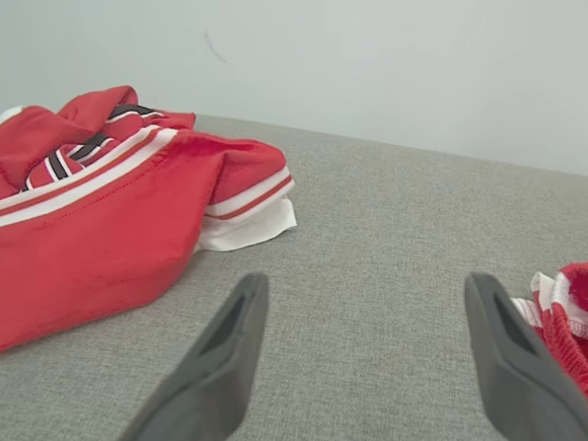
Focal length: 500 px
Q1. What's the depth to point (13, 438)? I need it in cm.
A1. 20.3 centimeters, roughly.

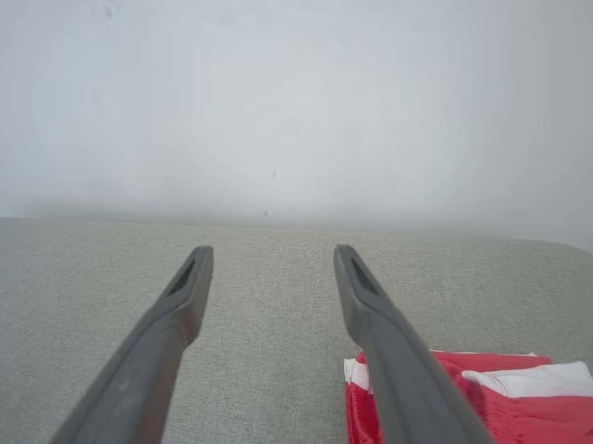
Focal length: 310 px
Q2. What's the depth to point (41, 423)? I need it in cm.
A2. 23.3 centimeters, roughly.

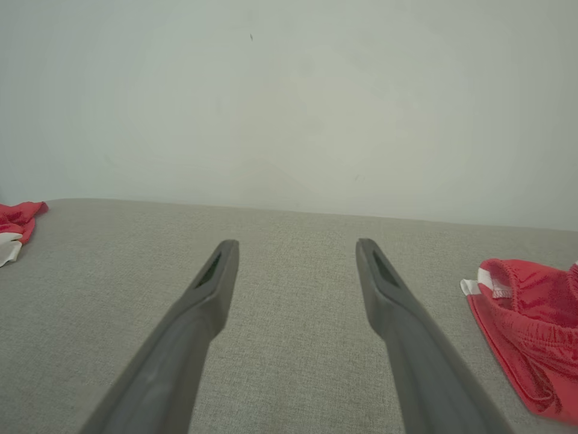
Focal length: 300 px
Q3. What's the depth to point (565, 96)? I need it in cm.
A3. 39.4 centimeters, roughly.

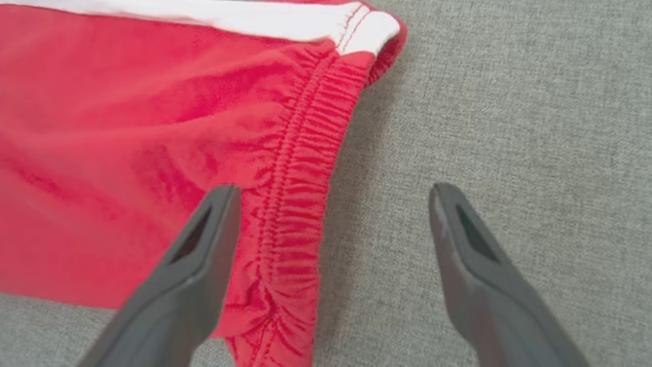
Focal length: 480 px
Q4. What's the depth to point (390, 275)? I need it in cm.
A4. 15.1 centimeters, roughly.

